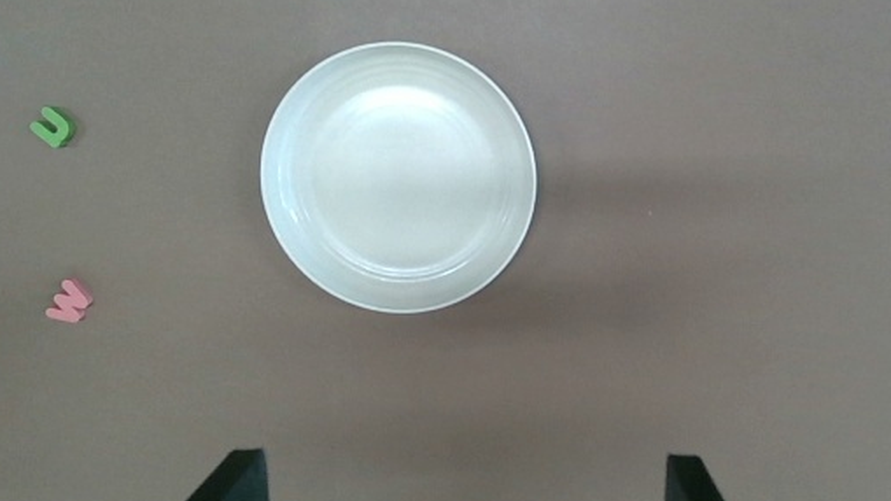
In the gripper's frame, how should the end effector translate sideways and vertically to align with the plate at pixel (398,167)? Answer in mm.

Go 75 mm left and 60 mm up.

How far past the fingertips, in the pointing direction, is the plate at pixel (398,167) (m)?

About 0.356 m.

